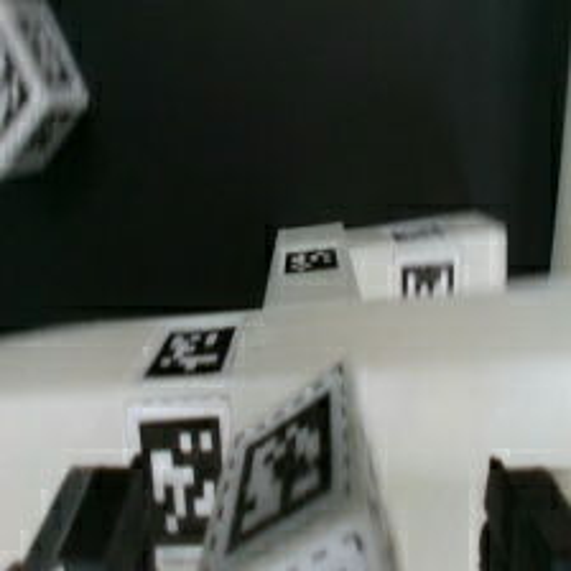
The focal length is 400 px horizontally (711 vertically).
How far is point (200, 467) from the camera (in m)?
0.097
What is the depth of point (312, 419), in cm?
7.8
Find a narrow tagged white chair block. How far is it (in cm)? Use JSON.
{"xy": [309, 263], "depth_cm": 15.2}
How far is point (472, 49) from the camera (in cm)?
17.3
